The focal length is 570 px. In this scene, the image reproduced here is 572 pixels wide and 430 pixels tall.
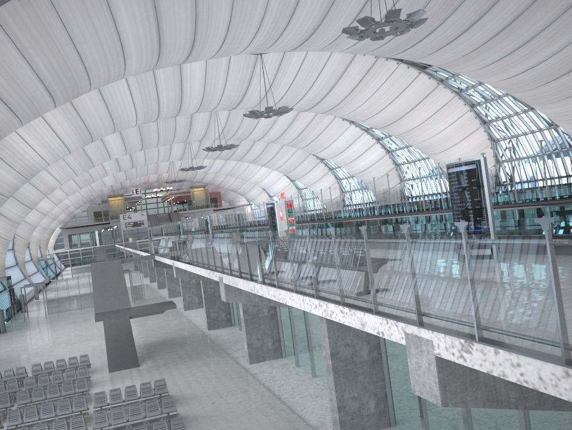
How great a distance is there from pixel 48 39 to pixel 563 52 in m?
31.0

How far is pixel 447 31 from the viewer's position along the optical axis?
118ft

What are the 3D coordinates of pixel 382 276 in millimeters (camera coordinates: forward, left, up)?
(6579, -1097, -704)

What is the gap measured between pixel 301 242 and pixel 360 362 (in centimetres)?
846

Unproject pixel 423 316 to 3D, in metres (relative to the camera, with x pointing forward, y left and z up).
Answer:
(5.84, -1.39, -1.03)

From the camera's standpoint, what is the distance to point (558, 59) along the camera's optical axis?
37.8 m

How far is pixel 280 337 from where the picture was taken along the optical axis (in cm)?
2595

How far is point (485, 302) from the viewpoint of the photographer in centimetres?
487

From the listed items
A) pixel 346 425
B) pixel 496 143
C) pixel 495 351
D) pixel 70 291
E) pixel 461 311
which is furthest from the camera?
pixel 496 143

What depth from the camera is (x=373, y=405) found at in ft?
53.9

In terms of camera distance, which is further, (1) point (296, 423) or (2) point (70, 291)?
(2) point (70, 291)

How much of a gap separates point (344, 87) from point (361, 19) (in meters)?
26.6

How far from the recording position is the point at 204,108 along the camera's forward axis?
51959mm

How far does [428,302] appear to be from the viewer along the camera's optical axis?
573cm

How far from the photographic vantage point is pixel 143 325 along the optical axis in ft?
130

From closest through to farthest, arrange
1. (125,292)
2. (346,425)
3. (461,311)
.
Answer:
1. (461,311)
2. (346,425)
3. (125,292)

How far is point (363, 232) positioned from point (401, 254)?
87cm

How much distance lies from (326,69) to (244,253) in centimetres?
3901

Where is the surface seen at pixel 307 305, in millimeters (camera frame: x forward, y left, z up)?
(9155, -338, -1434)

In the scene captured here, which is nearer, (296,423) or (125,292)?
(296,423)

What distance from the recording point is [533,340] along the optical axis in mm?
4392

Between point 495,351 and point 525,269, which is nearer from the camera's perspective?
point 525,269

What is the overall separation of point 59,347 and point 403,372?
2641 centimetres
